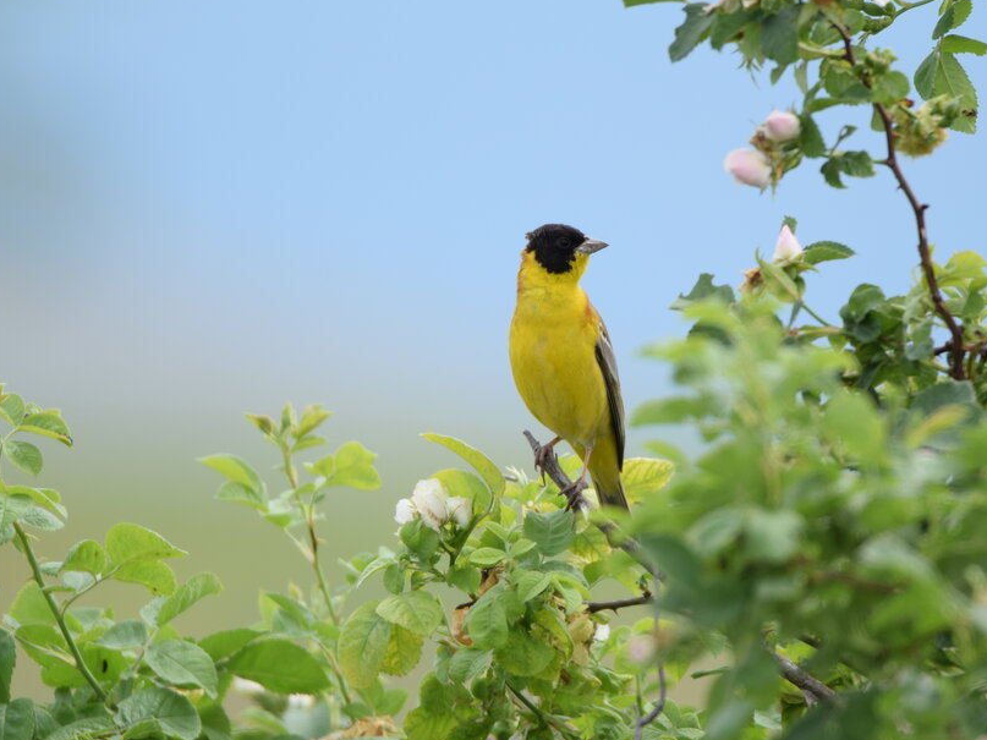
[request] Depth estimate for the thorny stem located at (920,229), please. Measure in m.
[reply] 0.920 m, roughly.
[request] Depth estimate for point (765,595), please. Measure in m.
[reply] 0.717 m, roughly.
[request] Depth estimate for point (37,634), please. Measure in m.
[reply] 1.086 m, roughly.
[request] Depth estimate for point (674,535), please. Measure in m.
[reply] 0.741 m, roughly.
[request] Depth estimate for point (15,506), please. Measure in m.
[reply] 1.025 m, roughly.
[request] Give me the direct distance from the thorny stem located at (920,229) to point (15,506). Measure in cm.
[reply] That's roughly 47.5 cm.
